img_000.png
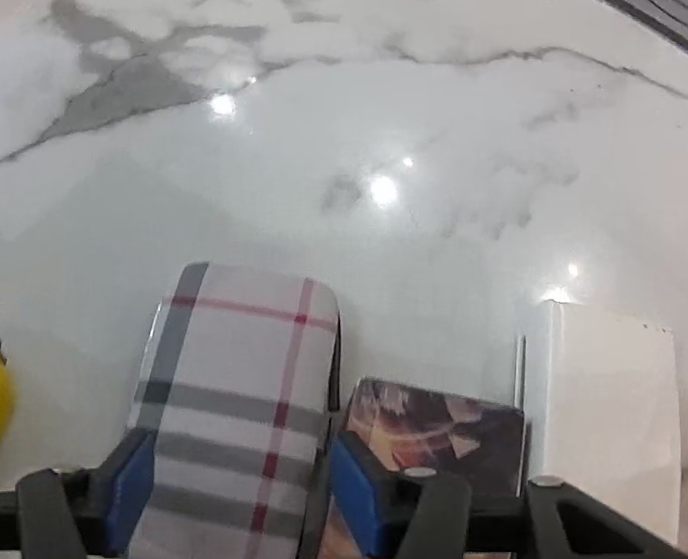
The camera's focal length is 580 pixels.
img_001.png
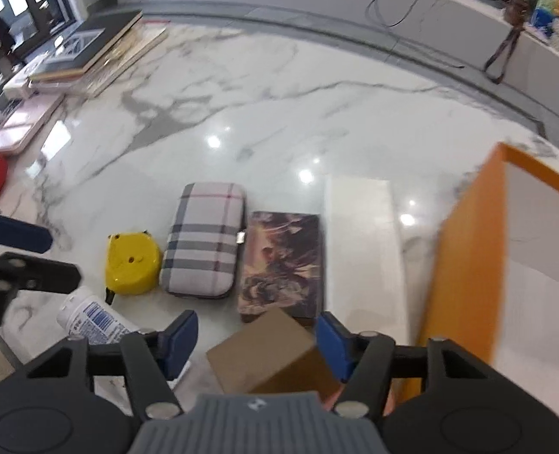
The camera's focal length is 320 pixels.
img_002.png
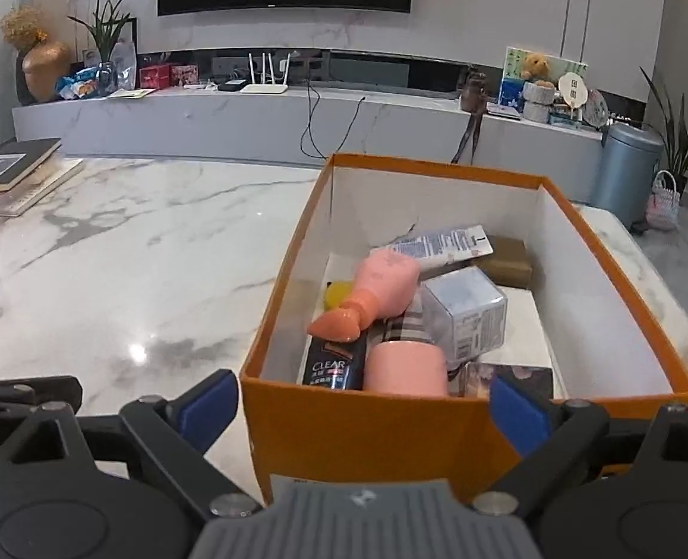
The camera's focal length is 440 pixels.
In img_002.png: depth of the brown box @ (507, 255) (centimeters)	39.6
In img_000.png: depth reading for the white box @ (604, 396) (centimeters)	17.8
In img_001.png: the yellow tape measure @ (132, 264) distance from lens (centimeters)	23.8
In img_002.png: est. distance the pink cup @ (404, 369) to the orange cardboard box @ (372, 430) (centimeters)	8.9
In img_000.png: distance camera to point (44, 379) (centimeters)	18.8
